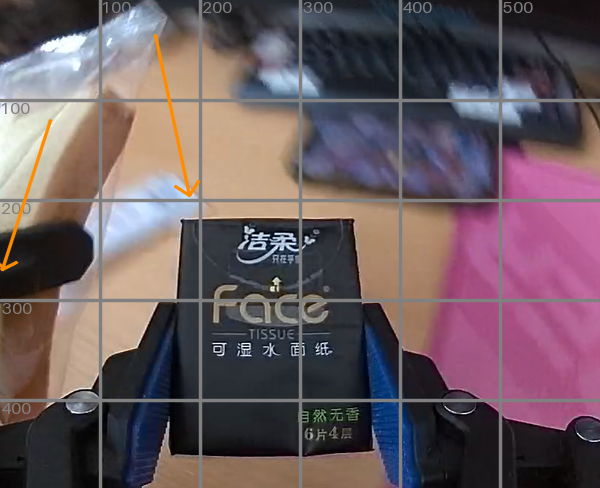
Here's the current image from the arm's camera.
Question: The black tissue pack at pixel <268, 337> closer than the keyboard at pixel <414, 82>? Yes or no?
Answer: Yes

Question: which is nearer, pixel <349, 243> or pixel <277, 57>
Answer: Pixel <349, 243>

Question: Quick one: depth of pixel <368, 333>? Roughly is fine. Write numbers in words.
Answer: Four inches

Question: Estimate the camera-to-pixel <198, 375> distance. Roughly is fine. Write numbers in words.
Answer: Four inches

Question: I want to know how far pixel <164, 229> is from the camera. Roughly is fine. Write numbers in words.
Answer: Twelve inches

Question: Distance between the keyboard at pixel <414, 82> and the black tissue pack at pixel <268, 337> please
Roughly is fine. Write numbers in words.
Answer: Twelve inches

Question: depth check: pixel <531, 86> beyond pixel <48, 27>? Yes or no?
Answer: No

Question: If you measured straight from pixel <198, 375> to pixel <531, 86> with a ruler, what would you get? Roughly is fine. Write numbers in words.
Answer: Fourteen inches

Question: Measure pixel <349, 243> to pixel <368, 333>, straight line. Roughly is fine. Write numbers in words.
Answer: One inch

